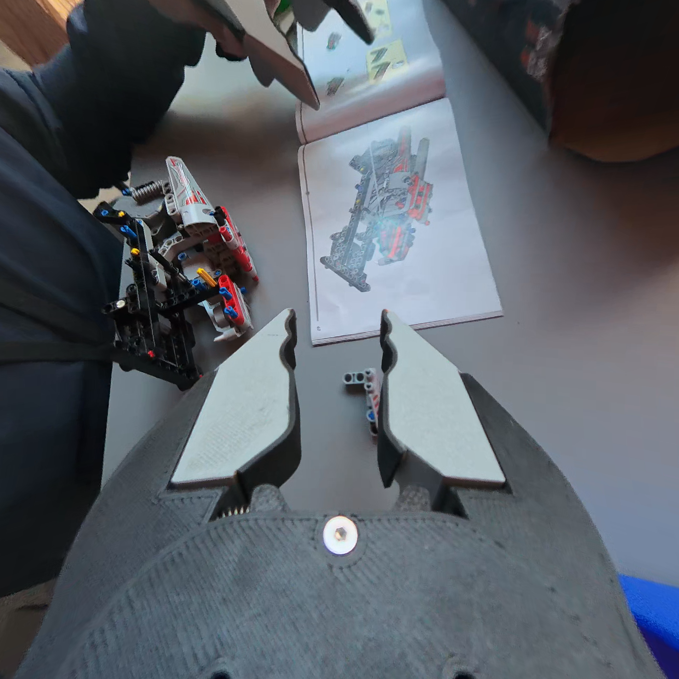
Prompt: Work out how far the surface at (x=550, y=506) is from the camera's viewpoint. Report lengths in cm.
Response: 6

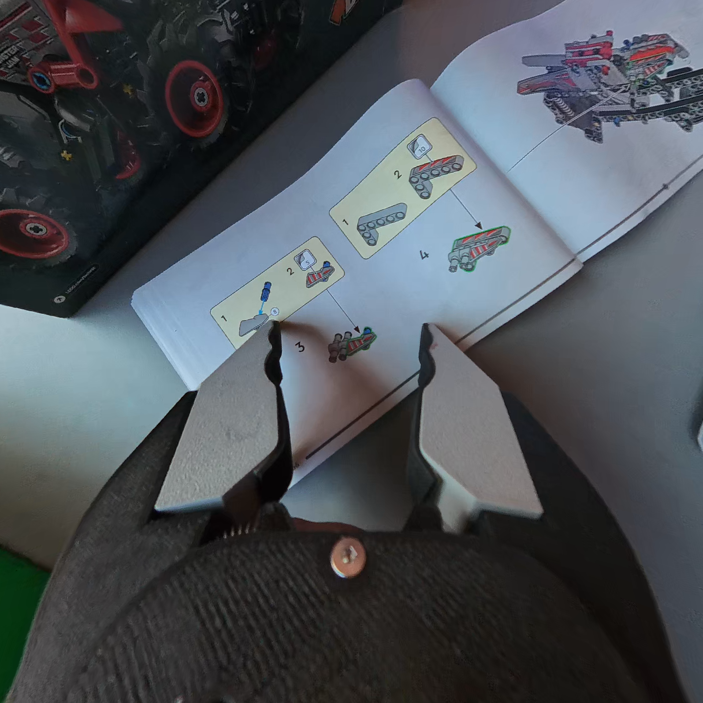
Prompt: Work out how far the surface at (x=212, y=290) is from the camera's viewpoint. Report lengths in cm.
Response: 15

